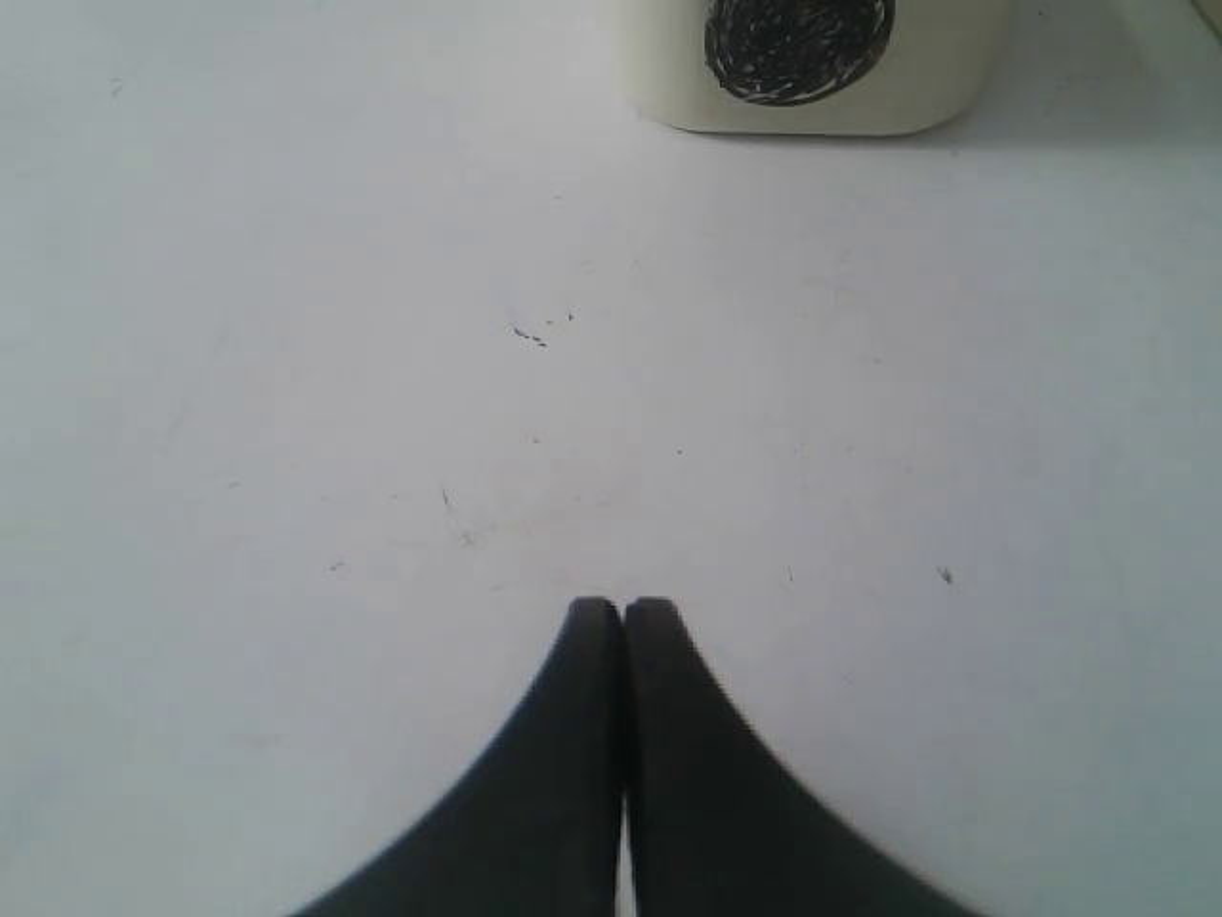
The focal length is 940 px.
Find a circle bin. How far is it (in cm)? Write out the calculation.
Position in the image: (953, 77)
Opposite edges: (623, 68), (990, 68)
Size in the image = 990 − 623 = 367 px
Real size ≈ 13.2 cm
Distance = focal length × real size ÷ size in the image = 940 × 13.2 ÷ 367 = 33.8 cm
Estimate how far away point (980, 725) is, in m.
0.206
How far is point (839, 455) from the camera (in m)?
0.258
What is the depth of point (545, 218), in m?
0.328
